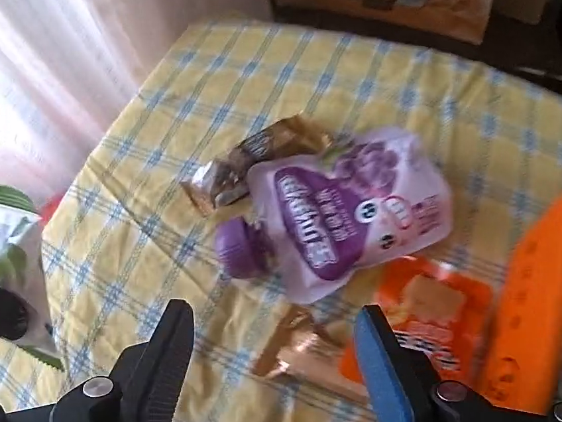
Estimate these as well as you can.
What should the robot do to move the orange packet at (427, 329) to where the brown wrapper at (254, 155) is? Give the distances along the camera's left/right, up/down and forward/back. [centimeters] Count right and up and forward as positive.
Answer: (-7.9, 8.3, 5.9)
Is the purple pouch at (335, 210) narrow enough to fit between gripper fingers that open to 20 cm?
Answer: yes
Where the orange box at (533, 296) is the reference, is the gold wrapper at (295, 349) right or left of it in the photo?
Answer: left
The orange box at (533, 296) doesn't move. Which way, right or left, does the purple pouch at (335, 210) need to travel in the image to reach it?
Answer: right
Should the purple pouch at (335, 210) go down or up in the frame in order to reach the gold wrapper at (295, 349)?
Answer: down
